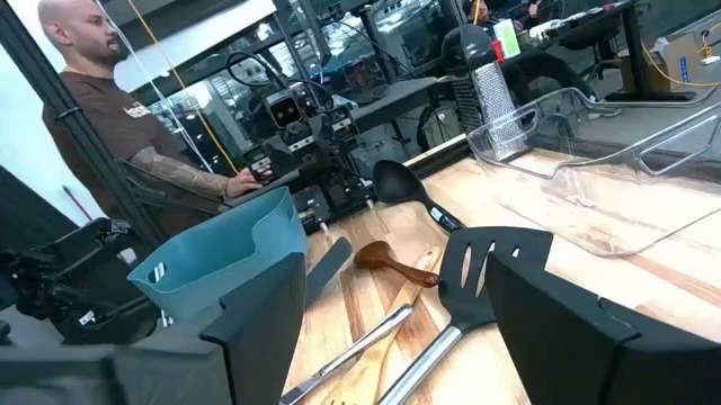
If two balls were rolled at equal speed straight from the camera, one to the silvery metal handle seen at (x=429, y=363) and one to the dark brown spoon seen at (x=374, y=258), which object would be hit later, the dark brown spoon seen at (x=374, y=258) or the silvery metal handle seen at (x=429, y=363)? the dark brown spoon
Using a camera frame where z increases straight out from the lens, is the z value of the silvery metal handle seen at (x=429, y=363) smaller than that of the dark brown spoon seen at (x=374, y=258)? yes
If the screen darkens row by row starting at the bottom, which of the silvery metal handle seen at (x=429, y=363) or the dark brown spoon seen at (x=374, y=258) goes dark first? the silvery metal handle
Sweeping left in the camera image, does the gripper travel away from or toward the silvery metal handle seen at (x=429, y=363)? away from
